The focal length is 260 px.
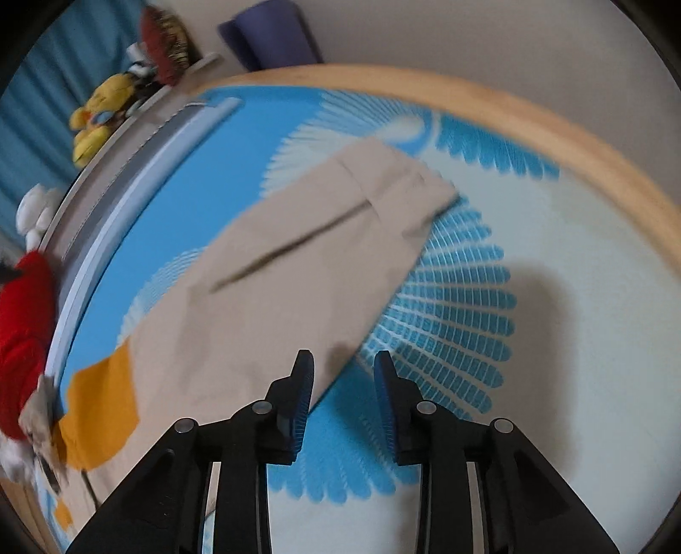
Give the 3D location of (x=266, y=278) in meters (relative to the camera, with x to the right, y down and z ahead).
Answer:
(-0.052, -0.006, 0.177)

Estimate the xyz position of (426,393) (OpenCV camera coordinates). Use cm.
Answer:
(4.4, 5.5, 12.3)

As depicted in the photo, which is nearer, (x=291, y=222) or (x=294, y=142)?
(x=291, y=222)

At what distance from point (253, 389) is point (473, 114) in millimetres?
269

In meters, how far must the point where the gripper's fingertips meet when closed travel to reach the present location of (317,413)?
0.04

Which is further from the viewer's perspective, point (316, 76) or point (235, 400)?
point (316, 76)

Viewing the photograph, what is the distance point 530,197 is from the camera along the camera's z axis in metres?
0.14

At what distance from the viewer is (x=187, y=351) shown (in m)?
0.18

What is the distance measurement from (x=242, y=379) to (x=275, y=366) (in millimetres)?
26

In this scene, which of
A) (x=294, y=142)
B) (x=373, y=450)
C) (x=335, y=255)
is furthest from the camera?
(x=294, y=142)

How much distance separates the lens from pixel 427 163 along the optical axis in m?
0.17

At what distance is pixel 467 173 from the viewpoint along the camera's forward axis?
160mm

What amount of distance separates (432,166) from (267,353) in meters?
0.17

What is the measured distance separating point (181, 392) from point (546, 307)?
0.823ft

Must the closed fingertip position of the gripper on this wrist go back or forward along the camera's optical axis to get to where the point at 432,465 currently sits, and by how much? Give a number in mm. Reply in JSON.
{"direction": "back", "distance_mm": 71}

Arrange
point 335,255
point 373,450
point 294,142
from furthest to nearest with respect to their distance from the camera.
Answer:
point 294,142, point 335,255, point 373,450

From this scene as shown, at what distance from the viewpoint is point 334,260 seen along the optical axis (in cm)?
16.5

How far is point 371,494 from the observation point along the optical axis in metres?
0.11

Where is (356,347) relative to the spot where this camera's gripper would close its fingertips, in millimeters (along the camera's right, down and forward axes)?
(7, -3, 14)

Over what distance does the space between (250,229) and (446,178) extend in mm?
156

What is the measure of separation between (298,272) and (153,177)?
388mm

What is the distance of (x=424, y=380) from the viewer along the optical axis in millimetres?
126

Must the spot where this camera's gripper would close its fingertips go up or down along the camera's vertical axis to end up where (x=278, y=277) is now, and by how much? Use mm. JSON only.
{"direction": "up", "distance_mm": 43}

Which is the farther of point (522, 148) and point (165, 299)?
point (165, 299)

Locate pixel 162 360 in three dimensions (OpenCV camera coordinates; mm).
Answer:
(-156, 64, 183)

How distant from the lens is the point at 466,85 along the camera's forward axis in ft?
0.61

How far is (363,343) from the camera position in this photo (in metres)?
0.14
